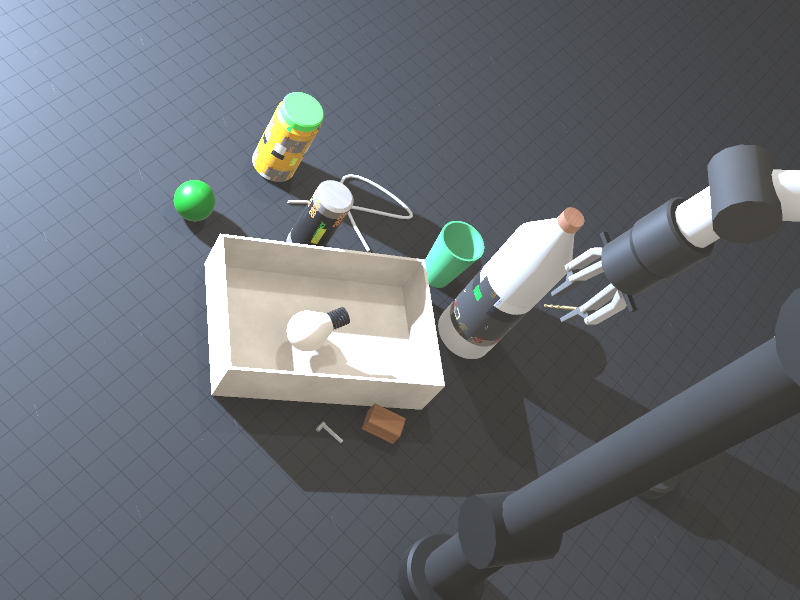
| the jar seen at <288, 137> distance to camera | 163 cm |
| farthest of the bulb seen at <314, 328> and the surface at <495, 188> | the surface at <495, 188> |
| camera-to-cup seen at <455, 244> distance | 173 cm |
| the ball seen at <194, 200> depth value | 158 cm |
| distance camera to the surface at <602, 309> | 133 cm |
